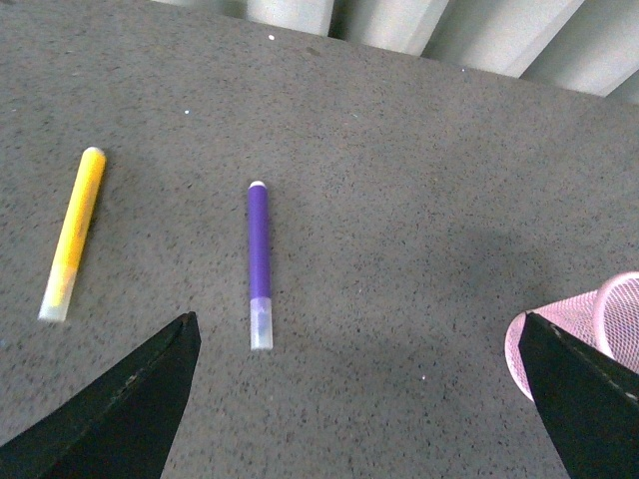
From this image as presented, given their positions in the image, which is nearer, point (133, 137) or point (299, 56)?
point (133, 137)

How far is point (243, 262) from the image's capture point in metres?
0.307

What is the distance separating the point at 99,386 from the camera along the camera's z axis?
7.1 cm

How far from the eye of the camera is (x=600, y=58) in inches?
18.06

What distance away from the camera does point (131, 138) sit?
33.2 centimetres

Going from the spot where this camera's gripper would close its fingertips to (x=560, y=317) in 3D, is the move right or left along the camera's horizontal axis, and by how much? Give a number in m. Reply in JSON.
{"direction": "right", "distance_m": 0.163}

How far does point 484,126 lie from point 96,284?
15.76 inches

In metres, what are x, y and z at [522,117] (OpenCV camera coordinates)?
(0.231, -0.146, 0.449)

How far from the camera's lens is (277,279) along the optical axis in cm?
30.8

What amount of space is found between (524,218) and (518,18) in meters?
0.210

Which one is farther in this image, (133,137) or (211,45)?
(211,45)

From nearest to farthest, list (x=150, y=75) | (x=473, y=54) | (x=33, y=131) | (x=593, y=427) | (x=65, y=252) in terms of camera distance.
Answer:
(x=593, y=427)
(x=65, y=252)
(x=33, y=131)
(x=150, y=75)
(x=473, y=54)

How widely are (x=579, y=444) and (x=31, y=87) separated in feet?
1.396

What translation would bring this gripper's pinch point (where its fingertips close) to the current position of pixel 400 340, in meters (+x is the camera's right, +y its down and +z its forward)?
(0.054, 0.053, 0.208)

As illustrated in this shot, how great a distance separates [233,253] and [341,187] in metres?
0.115

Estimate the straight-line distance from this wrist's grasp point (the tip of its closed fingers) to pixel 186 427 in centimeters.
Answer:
20.3

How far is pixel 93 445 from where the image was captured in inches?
2.39

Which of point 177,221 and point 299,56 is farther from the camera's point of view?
point 299,56

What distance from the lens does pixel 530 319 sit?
0.098 meters

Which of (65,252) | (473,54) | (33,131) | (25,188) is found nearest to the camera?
(65,252)

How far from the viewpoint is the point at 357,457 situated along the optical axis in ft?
0.879

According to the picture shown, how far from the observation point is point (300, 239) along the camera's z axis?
0.327 m

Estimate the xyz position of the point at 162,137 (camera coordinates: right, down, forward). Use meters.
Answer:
(-0.134, -0.092, 0.339)

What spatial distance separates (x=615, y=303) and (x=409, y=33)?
322 mm

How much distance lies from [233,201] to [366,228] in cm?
11.5

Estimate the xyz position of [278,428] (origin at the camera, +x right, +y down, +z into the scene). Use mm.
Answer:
(-28, 122, 265)

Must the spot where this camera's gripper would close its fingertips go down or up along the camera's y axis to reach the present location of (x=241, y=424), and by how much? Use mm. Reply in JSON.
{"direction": "down", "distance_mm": 97}
